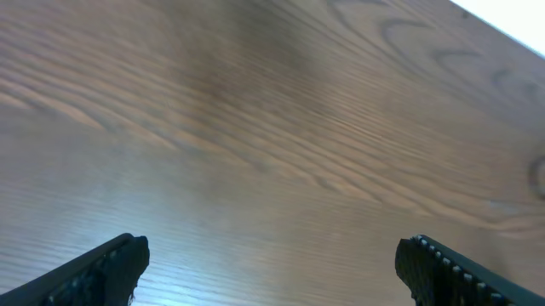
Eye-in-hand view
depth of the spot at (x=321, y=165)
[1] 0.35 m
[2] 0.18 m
[1]

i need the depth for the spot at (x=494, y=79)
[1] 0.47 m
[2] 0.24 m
[1]

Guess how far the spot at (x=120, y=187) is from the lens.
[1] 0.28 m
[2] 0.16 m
[1]

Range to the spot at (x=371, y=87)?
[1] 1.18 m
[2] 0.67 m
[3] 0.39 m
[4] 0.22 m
[3]

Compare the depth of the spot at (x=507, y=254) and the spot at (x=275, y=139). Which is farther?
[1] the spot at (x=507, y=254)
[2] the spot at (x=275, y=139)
[1]

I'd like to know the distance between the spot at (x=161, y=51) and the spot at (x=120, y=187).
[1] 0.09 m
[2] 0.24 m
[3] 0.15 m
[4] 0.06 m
[3]

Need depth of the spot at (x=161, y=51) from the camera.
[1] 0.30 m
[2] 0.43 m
[1]

